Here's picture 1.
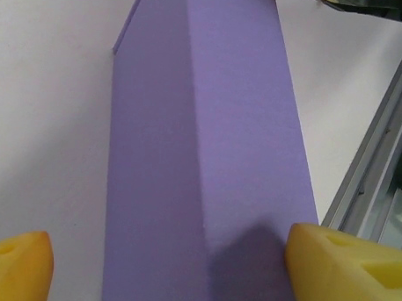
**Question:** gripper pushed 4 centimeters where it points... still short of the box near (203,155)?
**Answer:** No.

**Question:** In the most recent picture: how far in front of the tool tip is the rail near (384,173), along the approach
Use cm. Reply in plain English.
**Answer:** I'd say 18.4 centimeters.

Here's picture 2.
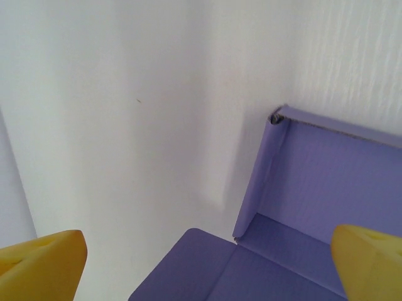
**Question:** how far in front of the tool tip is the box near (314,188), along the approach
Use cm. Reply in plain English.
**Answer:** 9.2 centimeters along the approach axis.

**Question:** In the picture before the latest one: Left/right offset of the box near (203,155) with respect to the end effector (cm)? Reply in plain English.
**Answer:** It comes to 1.2 centimeters to the right.

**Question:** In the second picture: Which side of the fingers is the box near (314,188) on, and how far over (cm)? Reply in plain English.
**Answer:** About 8.7 centimeters to the right.

